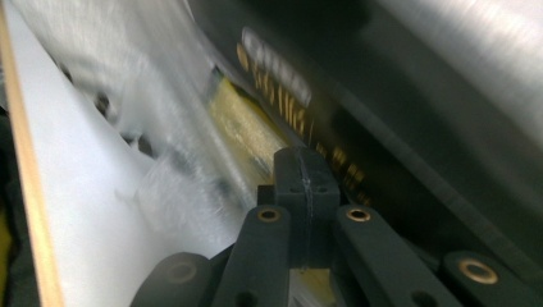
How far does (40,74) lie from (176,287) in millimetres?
183

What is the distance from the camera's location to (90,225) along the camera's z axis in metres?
0.128

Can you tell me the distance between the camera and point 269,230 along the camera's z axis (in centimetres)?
6.5

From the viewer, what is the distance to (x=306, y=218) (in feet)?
0.254

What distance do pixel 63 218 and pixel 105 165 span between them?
30 mm

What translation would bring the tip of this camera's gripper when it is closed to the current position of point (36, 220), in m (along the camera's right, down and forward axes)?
(-0.125, 0.027, 0.024)

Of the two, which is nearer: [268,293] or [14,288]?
[268,293]

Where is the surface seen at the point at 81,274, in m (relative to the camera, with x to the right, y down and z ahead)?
(-0.082, 0.053, 0.120)

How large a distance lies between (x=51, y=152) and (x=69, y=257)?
58mm

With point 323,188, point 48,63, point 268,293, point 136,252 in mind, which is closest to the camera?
point 268,293

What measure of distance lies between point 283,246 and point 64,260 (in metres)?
0.117

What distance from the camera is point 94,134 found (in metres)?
0.149

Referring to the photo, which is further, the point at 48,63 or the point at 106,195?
the point at 48,63

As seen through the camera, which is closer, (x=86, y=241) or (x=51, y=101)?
(x=86, y=241)

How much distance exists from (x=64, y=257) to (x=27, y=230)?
0.404ft

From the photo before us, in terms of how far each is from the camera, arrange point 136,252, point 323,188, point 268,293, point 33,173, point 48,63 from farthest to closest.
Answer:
point 48,63, point 33,173, point 136,252, point 323,188, point 268,293

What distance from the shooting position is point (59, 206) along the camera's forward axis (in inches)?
5.24

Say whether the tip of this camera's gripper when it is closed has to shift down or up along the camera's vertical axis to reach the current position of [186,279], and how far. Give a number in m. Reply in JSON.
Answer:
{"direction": "down", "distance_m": 0.017}

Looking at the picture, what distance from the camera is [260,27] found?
3.81 inches

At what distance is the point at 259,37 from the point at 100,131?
11.4 centimetres

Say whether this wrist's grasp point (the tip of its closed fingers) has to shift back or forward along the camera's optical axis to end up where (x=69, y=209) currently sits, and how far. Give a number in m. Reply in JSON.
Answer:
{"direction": "forward", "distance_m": 0.020}

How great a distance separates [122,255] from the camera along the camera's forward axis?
0.406ft

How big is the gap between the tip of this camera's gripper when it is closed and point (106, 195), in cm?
9.3

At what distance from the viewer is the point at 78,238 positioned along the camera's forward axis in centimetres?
12.6

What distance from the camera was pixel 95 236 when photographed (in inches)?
4.99

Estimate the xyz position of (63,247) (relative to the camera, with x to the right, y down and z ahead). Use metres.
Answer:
(-0.094, 0.043, 0.125)

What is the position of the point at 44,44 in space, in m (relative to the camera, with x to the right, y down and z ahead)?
(-0.146, -0.070, 0.178)
